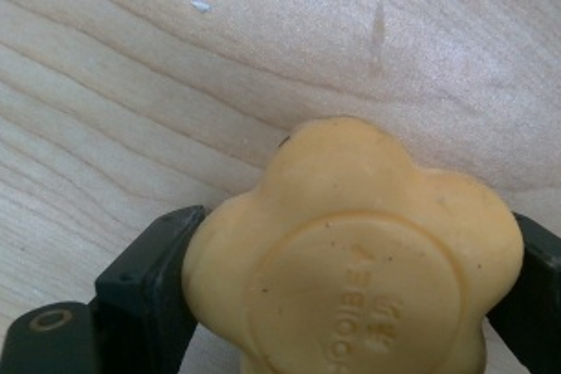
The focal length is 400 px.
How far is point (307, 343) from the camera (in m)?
0.072
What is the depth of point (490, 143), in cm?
9.6
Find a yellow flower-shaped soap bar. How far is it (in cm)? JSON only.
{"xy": [352, 263], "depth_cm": 5.8}
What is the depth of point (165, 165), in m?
0.098
